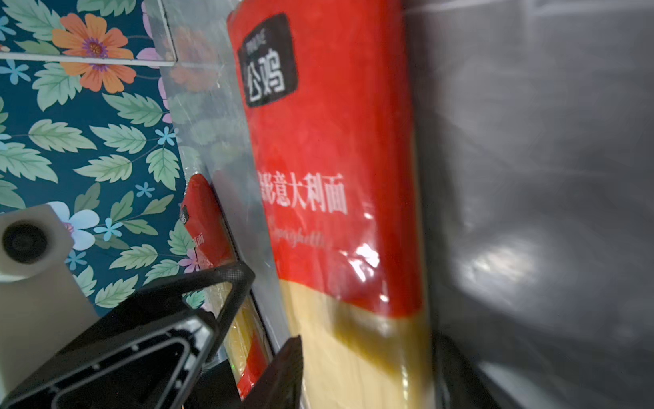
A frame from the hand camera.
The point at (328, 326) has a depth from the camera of 10.2 cm.
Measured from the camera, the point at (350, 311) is 9.0 cm away.
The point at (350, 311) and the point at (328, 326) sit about 1.7 cm from each other.
